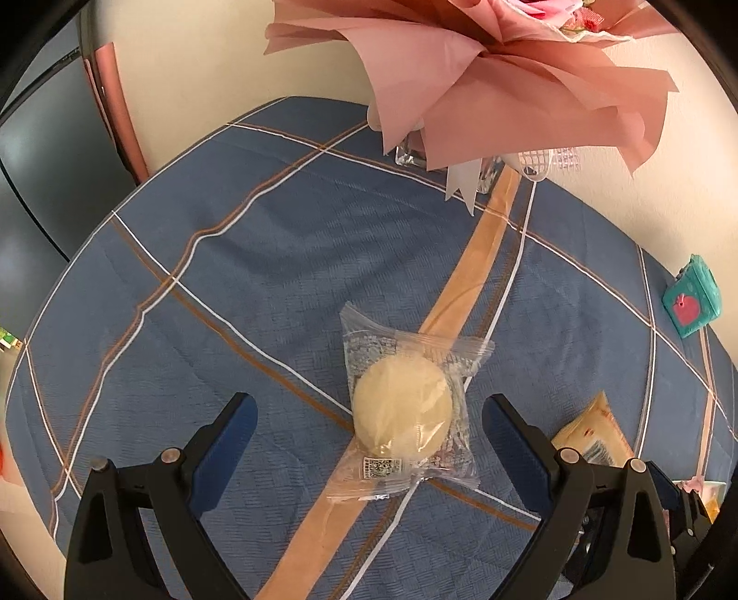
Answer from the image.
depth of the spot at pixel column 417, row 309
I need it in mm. approximately 193 mm
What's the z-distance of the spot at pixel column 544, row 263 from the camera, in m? approximately 0.221 m
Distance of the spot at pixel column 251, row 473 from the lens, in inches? approximately 5.4 in
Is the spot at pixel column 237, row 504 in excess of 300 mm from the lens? no
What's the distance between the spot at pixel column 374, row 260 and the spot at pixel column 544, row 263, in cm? approximately 15.8 cm
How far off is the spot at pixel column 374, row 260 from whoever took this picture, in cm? approximately 21.1 cm
